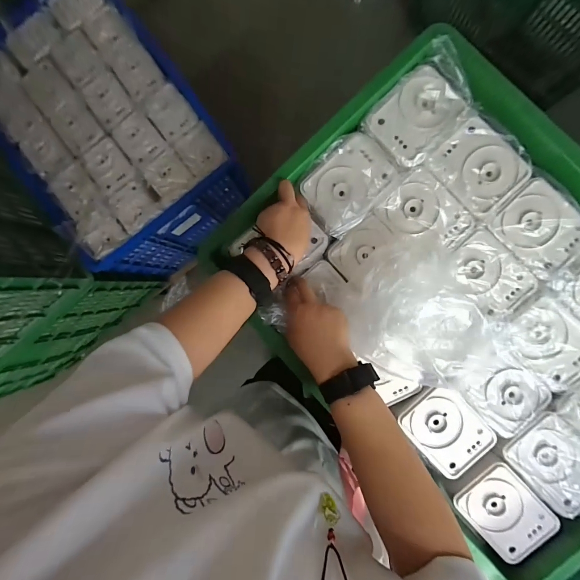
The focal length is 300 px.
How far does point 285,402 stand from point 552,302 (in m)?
0.419

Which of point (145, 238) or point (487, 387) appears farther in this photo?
point (145, 238)

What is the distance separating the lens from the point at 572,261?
42.1cm

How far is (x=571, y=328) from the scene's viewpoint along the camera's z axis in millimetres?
430

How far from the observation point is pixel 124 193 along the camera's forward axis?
75.1 cm

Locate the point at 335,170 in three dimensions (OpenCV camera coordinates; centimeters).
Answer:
(6.7, -17.4, 43.7)

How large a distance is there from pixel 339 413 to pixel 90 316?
2.869ft

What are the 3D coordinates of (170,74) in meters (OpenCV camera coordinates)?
(-0.292, -0.523, 0.731)

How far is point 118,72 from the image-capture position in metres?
0.747

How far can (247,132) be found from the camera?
134.7cm

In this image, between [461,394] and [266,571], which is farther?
[461,394]

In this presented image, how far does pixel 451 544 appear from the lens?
25.7 cm

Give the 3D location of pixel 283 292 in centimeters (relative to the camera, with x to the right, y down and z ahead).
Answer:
(-0.9, 0.3, 41.5)

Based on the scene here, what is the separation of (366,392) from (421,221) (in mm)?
266

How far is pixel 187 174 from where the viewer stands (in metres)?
0.742

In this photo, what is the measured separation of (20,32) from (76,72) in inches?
7.06

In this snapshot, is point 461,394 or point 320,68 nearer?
point 461,394

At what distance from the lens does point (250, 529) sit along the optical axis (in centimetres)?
18.6

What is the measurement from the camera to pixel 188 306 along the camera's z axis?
31.3cm

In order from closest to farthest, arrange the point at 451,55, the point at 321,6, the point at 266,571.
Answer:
the point at 266,571, the point at 451,55, the point at 321,6

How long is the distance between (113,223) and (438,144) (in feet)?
2.401

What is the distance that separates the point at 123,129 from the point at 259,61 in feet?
2.519

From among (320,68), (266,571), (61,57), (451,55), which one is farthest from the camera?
(320,68)
